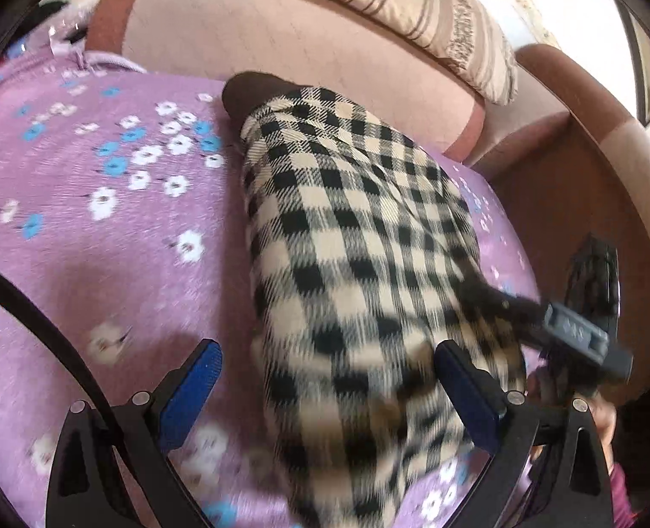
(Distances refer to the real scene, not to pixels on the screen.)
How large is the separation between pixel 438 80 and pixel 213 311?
1.754 feet

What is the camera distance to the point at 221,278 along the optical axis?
154 millimetres

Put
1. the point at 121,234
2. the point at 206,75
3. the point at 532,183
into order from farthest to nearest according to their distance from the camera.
the point at 532,183, the point at 206,75, the point at 121,234

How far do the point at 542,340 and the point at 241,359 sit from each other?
16.8 centimetres

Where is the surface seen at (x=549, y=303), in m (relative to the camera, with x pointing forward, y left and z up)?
(0.106, -0.126, -0.022)

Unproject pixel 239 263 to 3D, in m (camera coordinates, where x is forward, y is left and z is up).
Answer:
(0.165, 0.056, 0.000)

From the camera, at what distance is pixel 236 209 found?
0.18m

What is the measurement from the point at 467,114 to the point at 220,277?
60.0 cm

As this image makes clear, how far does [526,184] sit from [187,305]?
2.438 feet

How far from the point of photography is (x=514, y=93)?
393mm

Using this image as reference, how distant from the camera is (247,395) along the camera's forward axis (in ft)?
0.42

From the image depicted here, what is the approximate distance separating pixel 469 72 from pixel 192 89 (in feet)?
1.62

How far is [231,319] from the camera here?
0.476 feet

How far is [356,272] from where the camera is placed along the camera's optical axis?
0.363ft

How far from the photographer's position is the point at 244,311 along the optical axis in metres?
0.15

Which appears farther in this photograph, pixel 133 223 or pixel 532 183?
pixel 532 183

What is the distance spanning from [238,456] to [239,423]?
0.070 ft

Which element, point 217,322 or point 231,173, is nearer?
point 217,322

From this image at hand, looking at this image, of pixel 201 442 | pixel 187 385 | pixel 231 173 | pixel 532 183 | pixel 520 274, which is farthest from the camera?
pixel 532 183

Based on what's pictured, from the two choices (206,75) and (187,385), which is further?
(206,75)

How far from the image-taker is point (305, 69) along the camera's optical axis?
328 millimetres

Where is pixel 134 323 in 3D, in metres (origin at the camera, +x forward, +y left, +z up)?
(0.114, 0.105, -0.032)

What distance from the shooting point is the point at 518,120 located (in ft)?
1.47
